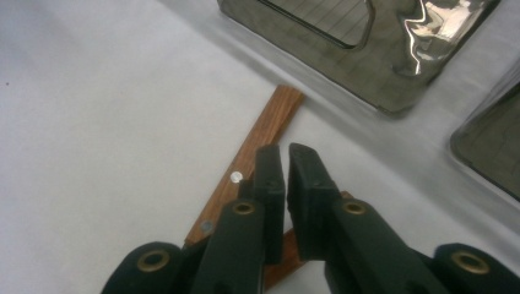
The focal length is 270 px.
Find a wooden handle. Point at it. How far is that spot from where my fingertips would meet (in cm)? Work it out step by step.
Where the fingertips would meet: at (280, 162), depth ≈ 11.2 cm
Wooden handle: at (283, 103), depth ≈ 14.7 cm
Ahead = object depth - fingertip depth = 14.7 - 11.2 = 3.5 cm
Right of the fingertips ≈ 0.5 cm
Down from the fingertips ≈ -3.0 cm
Straight-line distance = √(ahead² + right² + down²) = √(3.5² + 0.5² + (-3.0)²) = 4.6 cm
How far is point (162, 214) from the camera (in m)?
0.14
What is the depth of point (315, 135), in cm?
14.8
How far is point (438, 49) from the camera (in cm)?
10.1
